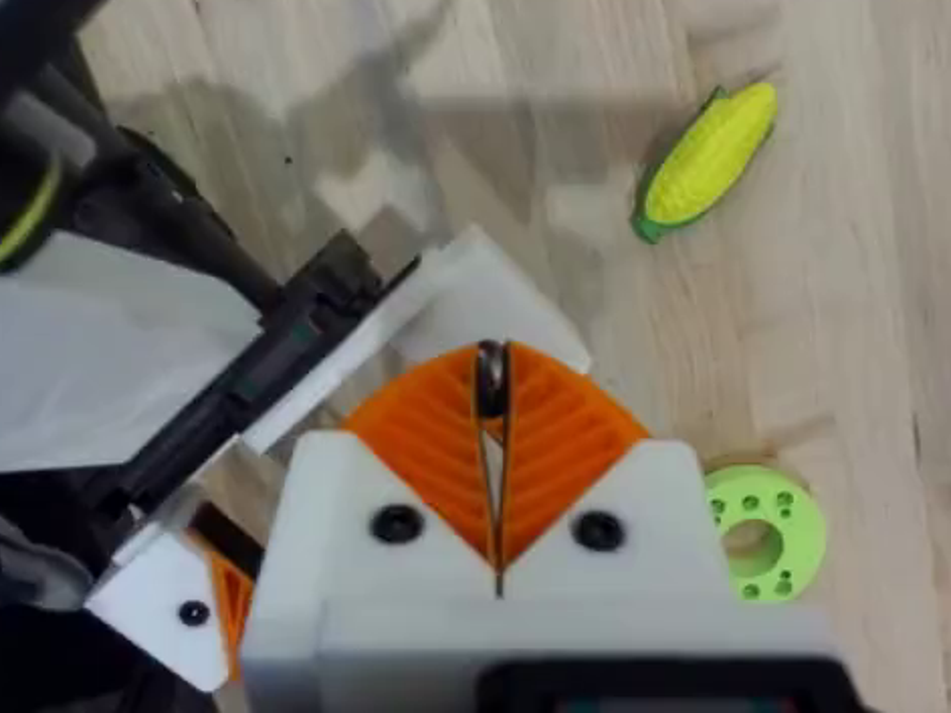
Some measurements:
Can you estimate how wide the yellow corn vegetable located at [707, 156] actually is, in cm? Digits only.
3.5
how long is the yellow corn vegetable located at [707, 156]
I need it in cm. Digits only.
9.5
Depth reading at the yellow corn vegetable located at [707, 156], in cm? Digits only.
35.3
